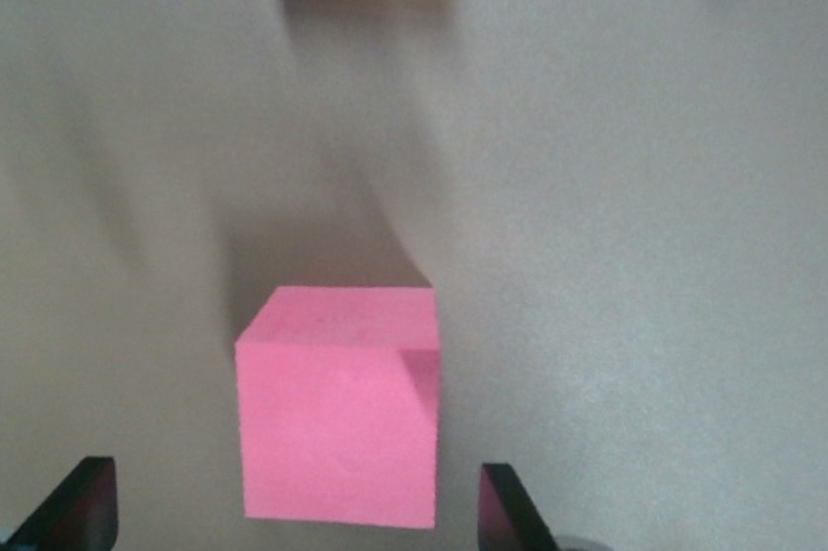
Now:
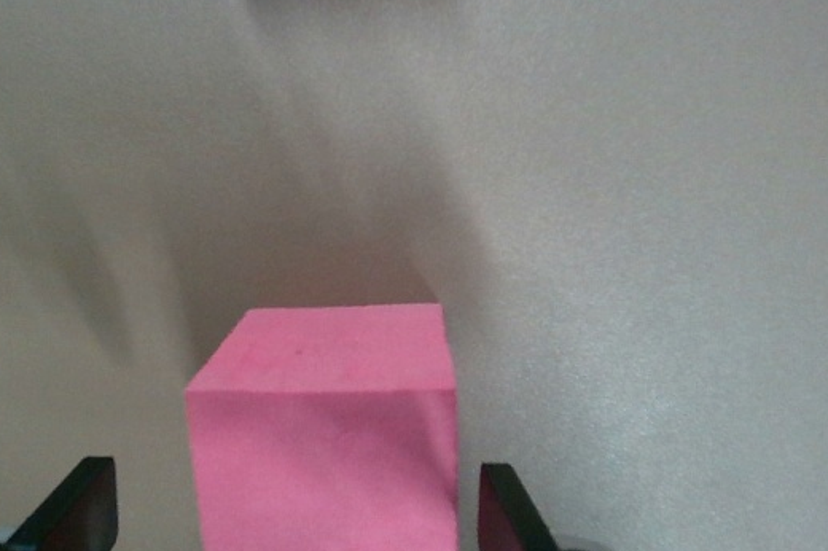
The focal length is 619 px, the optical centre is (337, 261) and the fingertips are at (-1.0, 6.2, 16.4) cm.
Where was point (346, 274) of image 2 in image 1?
[358, 261]
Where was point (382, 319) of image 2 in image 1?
[387, 298]
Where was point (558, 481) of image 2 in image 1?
[522, 437]
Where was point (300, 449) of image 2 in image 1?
[320, 393]
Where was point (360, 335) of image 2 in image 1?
[369, 309]
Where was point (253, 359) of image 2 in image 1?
[286, 323]
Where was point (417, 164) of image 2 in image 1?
[420, 175]
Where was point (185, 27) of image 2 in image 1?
[238, 57]
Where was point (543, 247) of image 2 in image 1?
[518, 247]
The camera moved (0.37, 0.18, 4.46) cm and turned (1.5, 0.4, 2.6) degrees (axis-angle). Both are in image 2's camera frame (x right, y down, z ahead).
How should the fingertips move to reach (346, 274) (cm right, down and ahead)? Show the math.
In image 1: (358, 261)
Lens distortion: small
Without the rotation = (358, 261) rotated by (-1.5, -0.4, -2.6) degrees = (354, 276)
Shift in x = 354 - 346 = 8 px, too small to triangulate
Estimated depth ≈ 18.8 cm
Right of the camera = (x - centre x) * depth / focal length = (346 - 337) * 18.8 / 619 = 0.3 cm
Down from the camera = (y - centre y) * depth / focal length = (274 - 261) * 18.8 / 619 = 0.4 cm
From the fingertips = (right, down, depth) - fingertips = (0.3, 0.4, 18.8) - (-1.0, 6.2, 16.4) = (1.3, -5.8, 2.4) cm
Is that point where the fingertips would close? no
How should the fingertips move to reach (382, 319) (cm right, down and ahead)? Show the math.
In image 1: (387, 298)
Lens distortion: small
Without the rotation = (387, 298) rotated by (-1.5, -0.4, -2.6) degrees = (385, 312)
Shift in y = 312 - 319 = -7 px, too small to triangulate
Estimated depth ≈ 17.4 cm
Right of the camera = (x - centre x) * depth / focal length = (382 - 337) * 17.4 / 619 = 1.3 cm
Down from the camera = (y - centre y) * depth / focal length = (319 - 261) * 17.4 / 619 = 1.6 cm
From the fingertips = (right, down, depth) - fingertips = (1.3, 1.6, 17.4) - (-1.0, 6.2, 16.4) = (2.3, -4.6, 1.0) cm
Is that point where the fingertips would close? no
